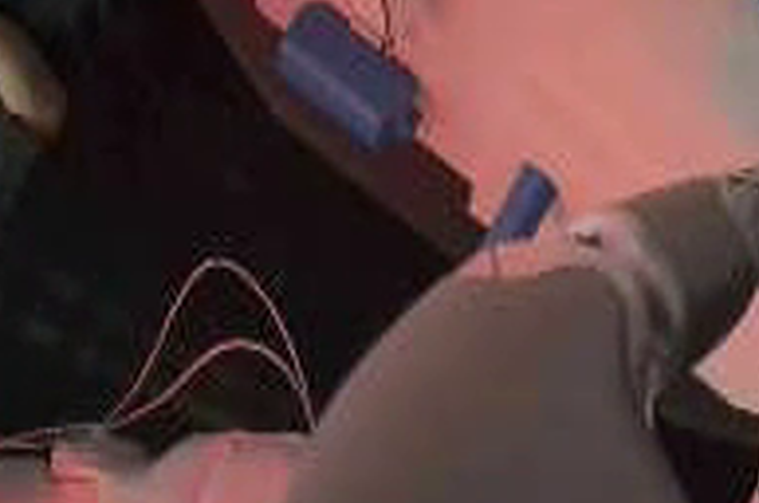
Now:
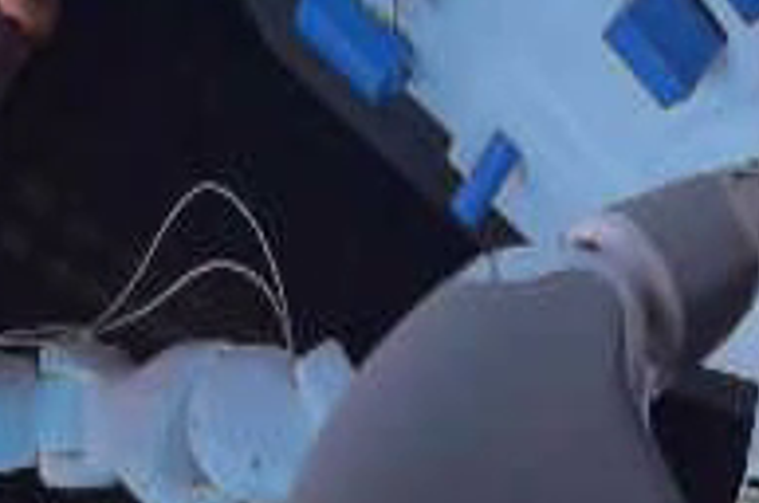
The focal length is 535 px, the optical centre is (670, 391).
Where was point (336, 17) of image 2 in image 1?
[324, 57]
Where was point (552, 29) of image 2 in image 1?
[596, 1]
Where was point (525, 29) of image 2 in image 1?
[556, 12]
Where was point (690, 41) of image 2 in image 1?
out of view
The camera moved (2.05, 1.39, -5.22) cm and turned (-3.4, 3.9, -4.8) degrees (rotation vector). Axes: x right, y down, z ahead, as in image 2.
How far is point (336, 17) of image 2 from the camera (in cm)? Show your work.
Same point in image 1: (324, 57)
Lens distortion: too large to triangulate
Depth ≈ 22.1 cm
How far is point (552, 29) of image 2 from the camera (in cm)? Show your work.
Same point in image 1: (596, 1)
Lens distortion: too large to triangulate
Depth ≈ 16.0 cm
